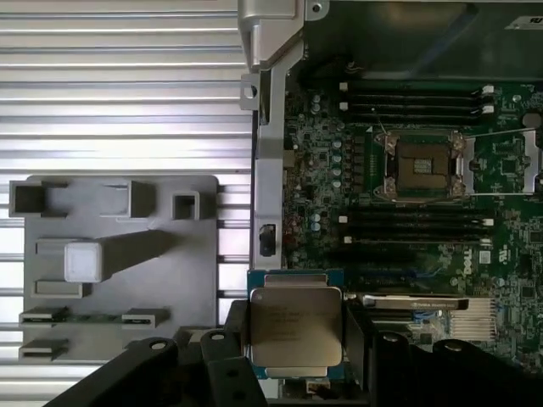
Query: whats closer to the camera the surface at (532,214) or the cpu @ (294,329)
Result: the cpu @ (294,329)
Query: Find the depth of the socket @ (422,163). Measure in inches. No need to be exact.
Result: 14 inches
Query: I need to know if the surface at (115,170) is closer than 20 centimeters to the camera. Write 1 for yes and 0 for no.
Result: 0
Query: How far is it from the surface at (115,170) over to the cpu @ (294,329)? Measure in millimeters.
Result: 315 millimeters
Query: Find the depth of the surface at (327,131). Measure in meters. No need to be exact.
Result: 0.36 meters
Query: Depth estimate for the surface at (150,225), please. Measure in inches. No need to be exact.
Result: 15 inches
